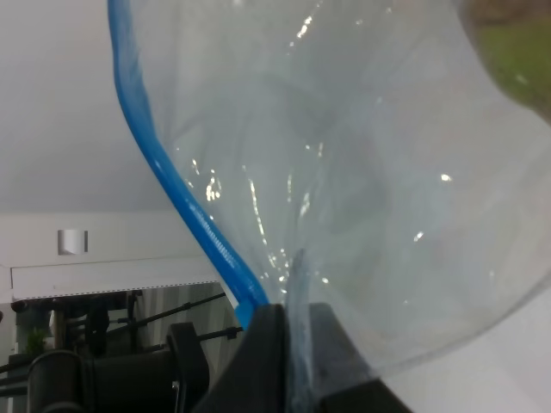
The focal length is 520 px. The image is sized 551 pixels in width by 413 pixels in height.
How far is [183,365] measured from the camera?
1.735 ft

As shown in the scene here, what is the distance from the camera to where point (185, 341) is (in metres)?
0.552

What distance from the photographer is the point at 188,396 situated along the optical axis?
51.8cm

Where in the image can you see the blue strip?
(176, 194)

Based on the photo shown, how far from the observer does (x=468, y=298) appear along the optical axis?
0.257 meters

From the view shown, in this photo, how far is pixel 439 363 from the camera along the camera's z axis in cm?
27.0

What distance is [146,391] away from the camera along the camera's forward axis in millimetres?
525

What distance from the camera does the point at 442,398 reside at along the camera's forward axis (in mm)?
269
